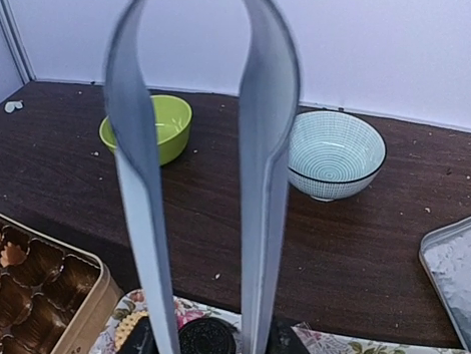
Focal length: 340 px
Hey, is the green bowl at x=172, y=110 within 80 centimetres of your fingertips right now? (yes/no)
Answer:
yes
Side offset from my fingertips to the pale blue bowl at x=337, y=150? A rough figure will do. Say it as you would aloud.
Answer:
right by fourteen centimetres
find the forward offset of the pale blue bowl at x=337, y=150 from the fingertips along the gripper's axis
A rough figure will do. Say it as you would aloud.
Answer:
twenty-six centimetres
